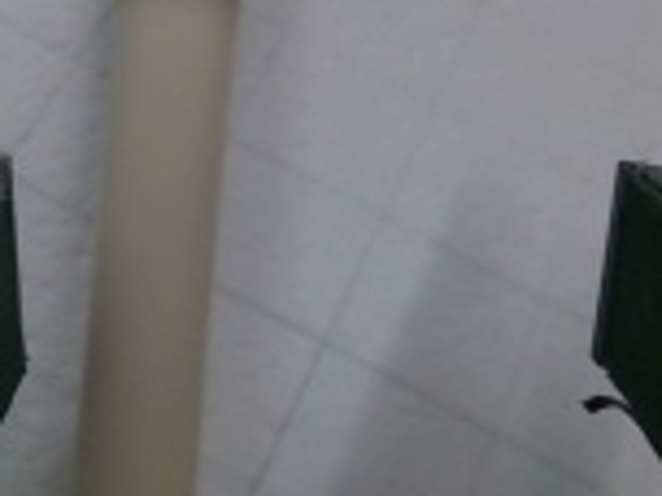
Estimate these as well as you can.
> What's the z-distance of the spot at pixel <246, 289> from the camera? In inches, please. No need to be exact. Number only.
5
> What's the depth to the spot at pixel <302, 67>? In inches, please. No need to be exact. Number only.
5
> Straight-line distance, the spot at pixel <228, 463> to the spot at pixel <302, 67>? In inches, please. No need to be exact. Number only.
2
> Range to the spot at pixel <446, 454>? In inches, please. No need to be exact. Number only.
5
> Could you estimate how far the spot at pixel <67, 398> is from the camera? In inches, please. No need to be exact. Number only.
5
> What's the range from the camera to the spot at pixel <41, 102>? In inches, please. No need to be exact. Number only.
5
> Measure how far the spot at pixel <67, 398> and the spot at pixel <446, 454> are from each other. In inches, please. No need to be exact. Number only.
2
